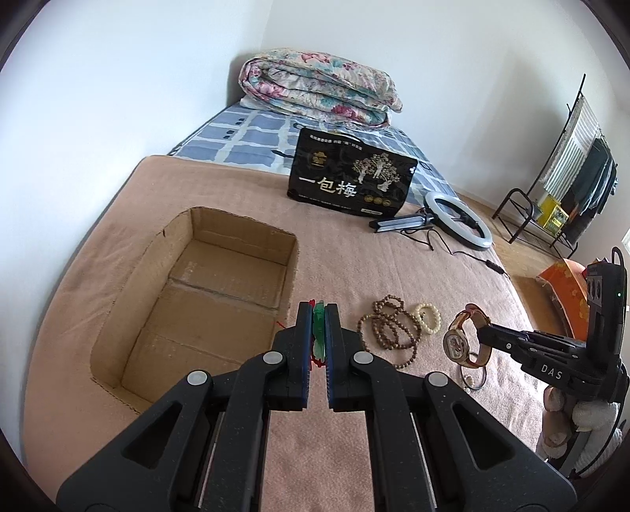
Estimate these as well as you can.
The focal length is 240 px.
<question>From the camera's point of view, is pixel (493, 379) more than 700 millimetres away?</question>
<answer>No</answer>
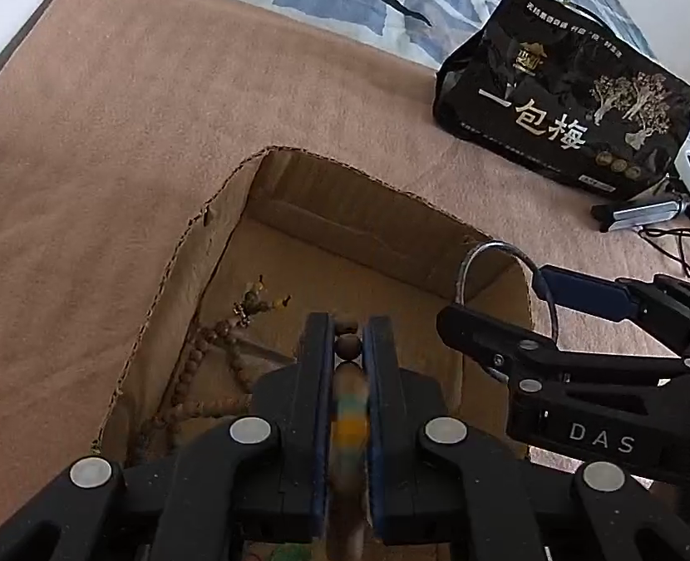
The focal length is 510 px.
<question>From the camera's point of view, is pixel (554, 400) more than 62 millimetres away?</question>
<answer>Yes</answer>
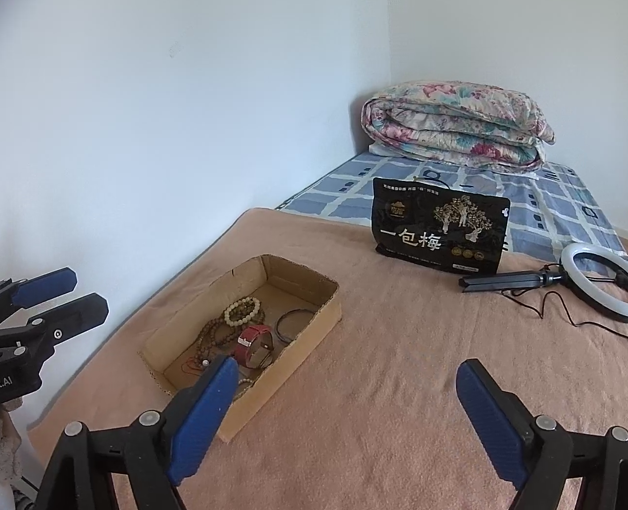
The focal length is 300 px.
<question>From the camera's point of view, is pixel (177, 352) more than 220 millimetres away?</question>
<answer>Yes</answer>
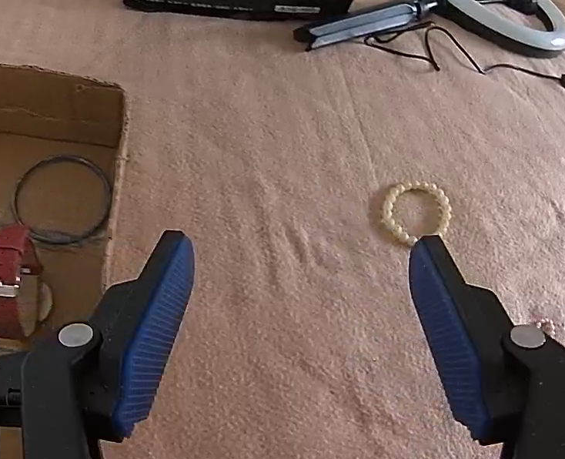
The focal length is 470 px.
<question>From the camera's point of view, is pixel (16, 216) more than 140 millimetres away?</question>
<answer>Yes</answer>
